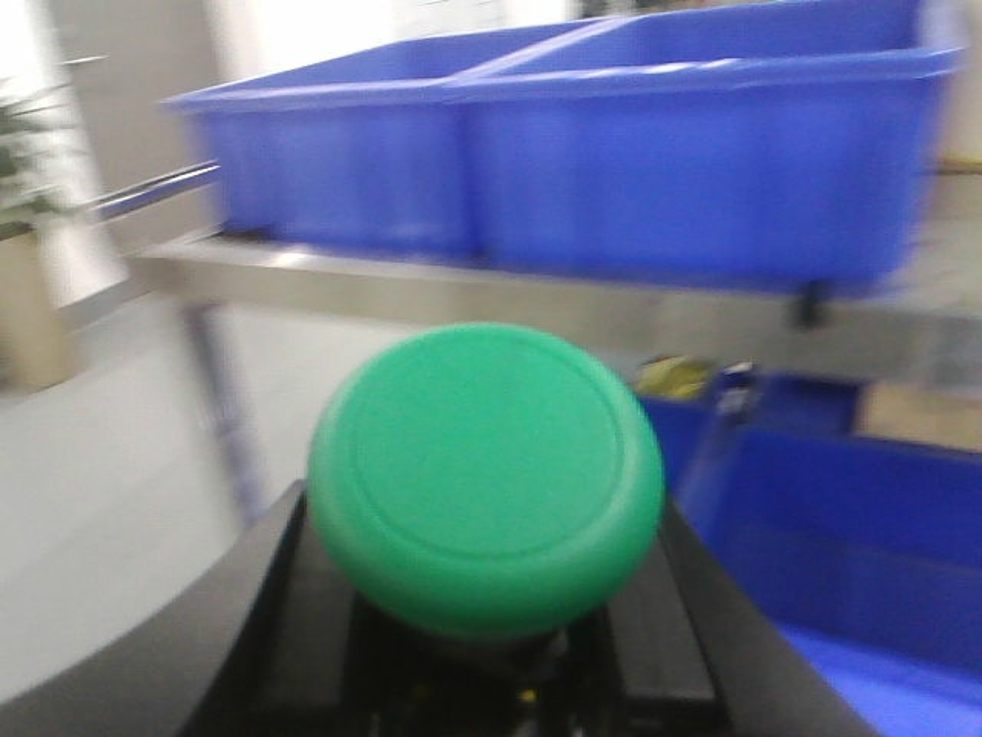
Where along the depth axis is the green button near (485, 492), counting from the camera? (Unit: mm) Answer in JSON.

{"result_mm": 75}

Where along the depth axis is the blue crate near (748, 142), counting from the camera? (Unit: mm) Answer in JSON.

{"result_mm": 538}

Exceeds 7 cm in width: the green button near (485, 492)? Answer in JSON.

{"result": false}

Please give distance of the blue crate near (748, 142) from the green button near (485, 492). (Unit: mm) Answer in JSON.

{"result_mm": 524}

